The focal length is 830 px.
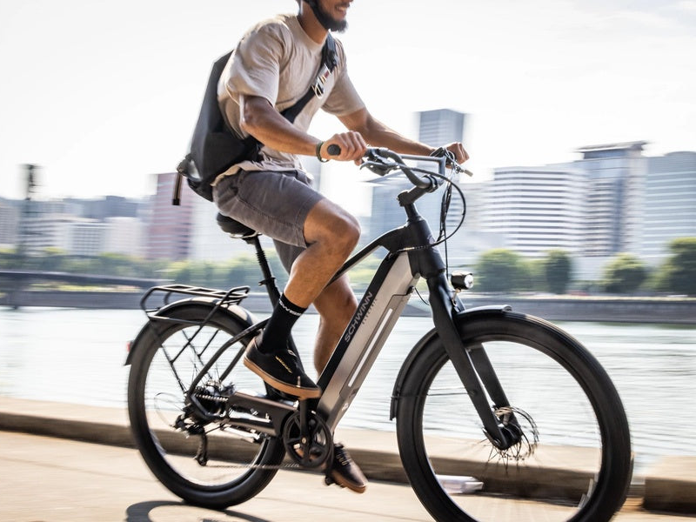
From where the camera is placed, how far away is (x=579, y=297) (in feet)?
186

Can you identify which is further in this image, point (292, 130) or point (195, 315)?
point (195, 315)

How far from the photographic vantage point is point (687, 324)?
50.4 meters

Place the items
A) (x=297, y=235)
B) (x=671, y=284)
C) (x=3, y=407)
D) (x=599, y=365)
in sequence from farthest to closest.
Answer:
(x=671, y=284) > (x=3, y=407) > (x=297, y=235) > (x=599, y=365)

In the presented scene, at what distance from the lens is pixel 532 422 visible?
2.40m

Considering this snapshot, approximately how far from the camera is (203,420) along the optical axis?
3.08 metres

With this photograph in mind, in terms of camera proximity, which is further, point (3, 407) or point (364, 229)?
point (3, 407)

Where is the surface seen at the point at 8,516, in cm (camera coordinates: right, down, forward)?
(-112, 85, 277)

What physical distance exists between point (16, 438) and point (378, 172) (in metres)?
2.65

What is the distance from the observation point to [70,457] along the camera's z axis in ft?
12.2

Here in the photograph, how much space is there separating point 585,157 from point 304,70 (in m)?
64.0

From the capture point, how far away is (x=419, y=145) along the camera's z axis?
308cm

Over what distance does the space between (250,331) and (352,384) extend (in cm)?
46

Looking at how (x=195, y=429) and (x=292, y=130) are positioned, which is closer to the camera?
(x=292, y=130)

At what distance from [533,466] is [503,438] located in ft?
0.67

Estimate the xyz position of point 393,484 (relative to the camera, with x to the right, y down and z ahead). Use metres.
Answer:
(0.18, 0.89, 3.32)

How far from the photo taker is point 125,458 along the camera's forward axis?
377cm

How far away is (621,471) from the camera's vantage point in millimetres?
2203

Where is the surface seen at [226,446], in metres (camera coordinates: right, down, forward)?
(-0.47, 0.72, 3.24)

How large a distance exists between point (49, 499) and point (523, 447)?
67.9 inches

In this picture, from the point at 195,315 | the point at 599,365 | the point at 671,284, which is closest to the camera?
the point at 599,365

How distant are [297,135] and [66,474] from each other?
1840 mm

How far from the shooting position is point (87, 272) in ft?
248
